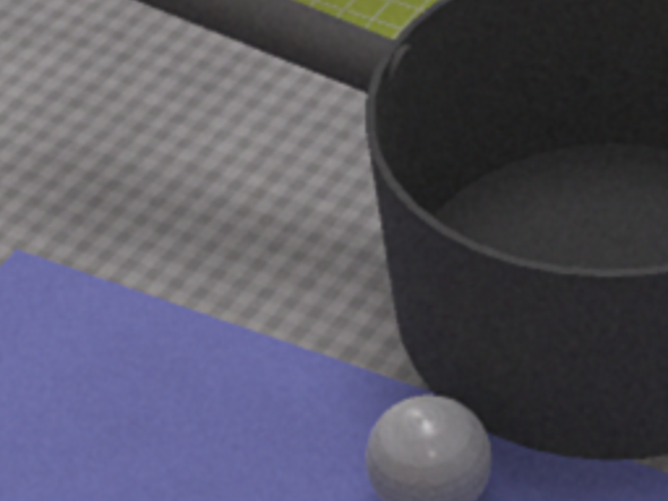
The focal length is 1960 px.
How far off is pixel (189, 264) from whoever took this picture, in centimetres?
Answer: 77.4 centimetres
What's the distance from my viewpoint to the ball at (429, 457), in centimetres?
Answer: 64.2 centimetres
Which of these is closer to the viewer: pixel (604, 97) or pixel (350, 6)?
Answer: Pixel (604, 97)
